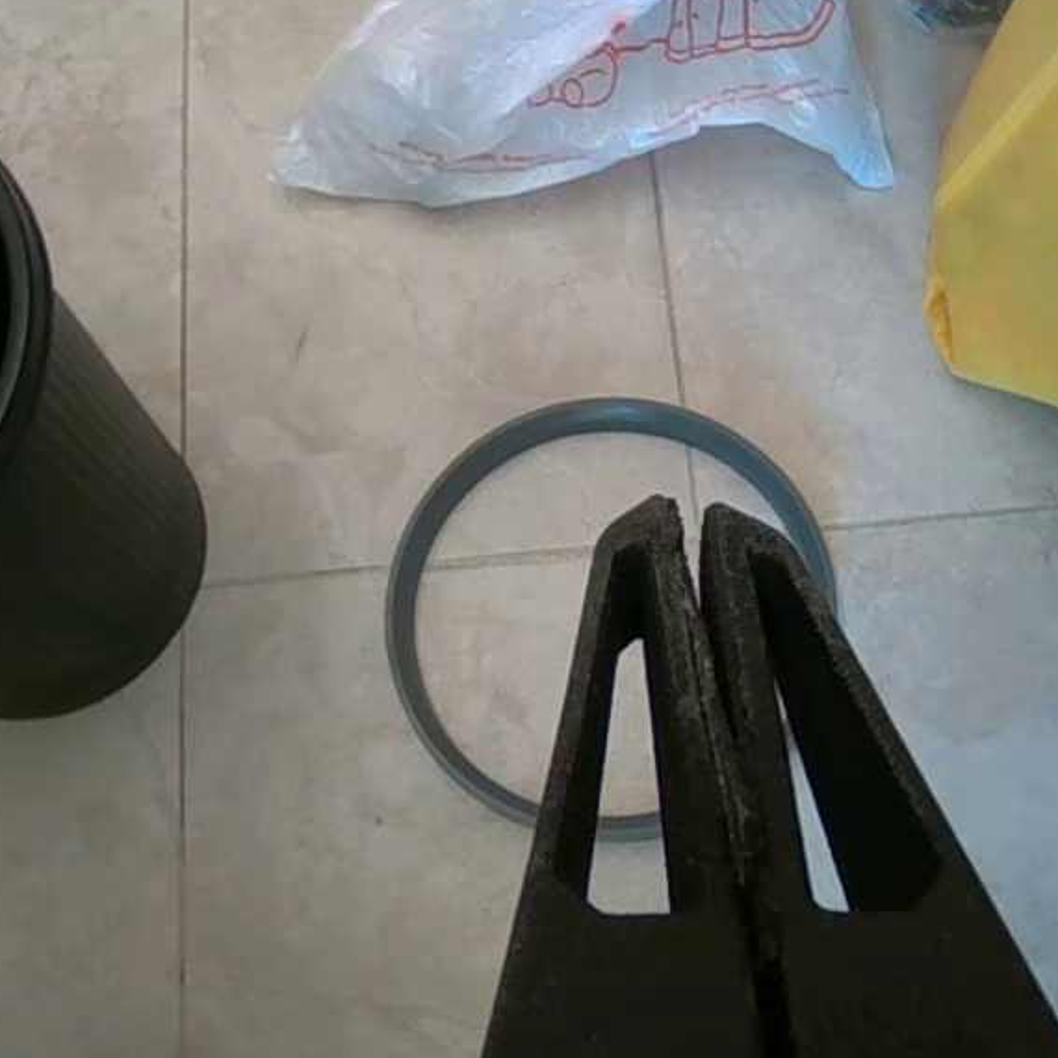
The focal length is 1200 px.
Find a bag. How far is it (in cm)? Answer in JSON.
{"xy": [574, 39], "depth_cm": 65.5}
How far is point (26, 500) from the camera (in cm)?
47.2
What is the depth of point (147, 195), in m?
0.756
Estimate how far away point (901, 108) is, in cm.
76.4
